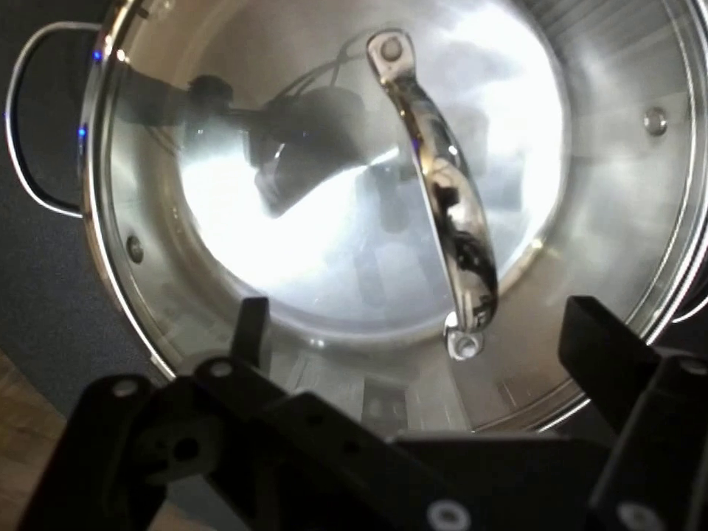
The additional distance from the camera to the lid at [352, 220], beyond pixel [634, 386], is 20 centimeters.
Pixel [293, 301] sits 33 centimeters from the camera.
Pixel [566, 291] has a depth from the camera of 30 centimeters.
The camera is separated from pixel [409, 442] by 10 centimeters.
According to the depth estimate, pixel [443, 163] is 16 centimeters from the camera.
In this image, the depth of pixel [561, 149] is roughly 33 centimeters.
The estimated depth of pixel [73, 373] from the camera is 34 centimeters.
